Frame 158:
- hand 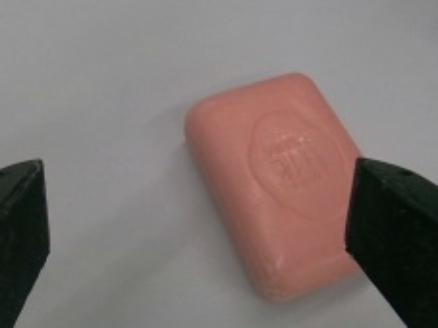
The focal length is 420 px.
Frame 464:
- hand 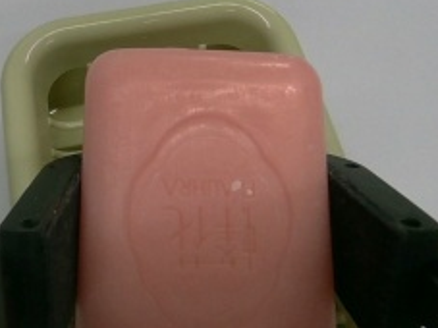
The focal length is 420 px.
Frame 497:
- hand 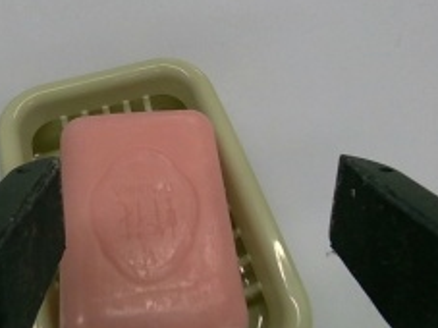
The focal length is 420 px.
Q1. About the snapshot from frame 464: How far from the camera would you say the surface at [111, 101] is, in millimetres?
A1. about 80 mm

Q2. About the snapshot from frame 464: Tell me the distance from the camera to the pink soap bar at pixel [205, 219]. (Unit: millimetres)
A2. about 79 mm

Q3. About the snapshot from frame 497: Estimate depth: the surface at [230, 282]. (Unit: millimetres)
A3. about 120 mm

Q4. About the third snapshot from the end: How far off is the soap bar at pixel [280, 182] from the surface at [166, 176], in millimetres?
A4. about 48 mm

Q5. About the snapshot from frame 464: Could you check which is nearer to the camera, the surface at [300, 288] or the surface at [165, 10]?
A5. the surface at [300, 288]

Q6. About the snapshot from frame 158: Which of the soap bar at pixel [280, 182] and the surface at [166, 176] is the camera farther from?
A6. the surface at [166, 176]

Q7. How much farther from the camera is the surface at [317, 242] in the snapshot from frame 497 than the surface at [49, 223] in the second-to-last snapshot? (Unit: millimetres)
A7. 108 mm

